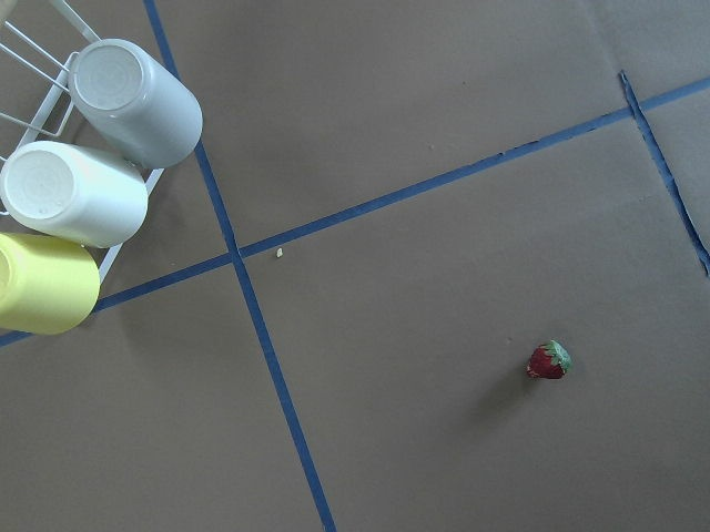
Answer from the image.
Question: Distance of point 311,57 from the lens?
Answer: 19.4 in

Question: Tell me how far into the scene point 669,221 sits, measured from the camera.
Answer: 18.5 in

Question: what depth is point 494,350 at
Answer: 18.0 in

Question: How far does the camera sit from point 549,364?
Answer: 16.9 in

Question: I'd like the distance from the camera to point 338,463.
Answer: 17.7 in

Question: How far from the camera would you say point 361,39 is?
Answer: 19.5 in

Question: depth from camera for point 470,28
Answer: 19.5 in

